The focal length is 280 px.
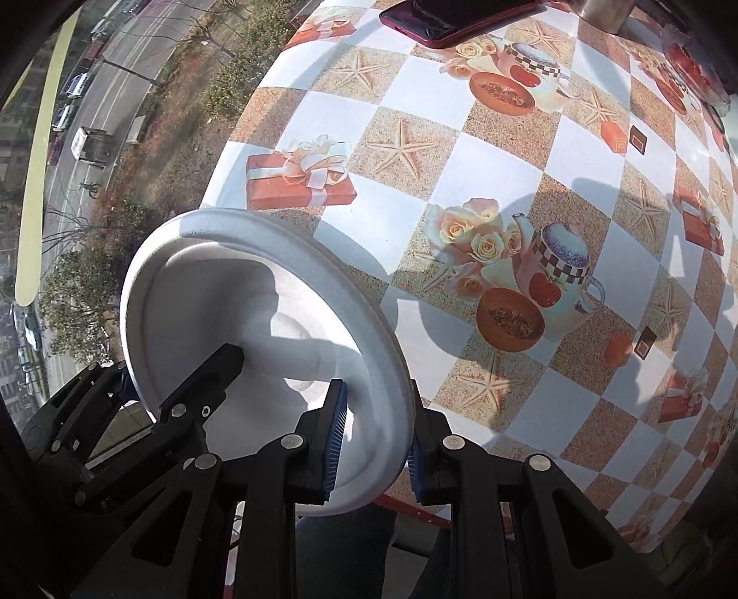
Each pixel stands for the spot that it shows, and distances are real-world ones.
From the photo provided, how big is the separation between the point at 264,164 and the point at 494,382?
0.22m

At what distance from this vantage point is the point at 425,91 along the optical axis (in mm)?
148

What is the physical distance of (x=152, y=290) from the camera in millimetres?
116

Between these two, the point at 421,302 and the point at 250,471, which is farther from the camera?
the point at 421,302

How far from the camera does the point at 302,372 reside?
0.14m

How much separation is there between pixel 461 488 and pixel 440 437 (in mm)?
25

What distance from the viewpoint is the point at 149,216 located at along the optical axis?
1.03 m

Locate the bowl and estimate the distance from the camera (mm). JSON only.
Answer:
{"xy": [230, 286], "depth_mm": 128}

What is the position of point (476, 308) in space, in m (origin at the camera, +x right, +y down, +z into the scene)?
(0.064, -0.004, 0.165)

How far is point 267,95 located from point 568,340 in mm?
289

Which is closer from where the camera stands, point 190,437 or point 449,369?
point 190,437

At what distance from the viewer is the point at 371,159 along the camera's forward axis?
164mm

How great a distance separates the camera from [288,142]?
0.17 m

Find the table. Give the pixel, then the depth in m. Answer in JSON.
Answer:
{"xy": [461, 138], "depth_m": 0.149}

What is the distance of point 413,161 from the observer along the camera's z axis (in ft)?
0.52

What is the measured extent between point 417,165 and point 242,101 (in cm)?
116.6

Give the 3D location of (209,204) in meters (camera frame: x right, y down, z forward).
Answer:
(-0.131, -0.091, 0.195)

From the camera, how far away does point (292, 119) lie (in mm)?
170

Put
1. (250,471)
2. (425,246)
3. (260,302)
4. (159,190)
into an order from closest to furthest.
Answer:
1. (250,471)
2. (260,302)
3. (425,246)
4. (159,190)
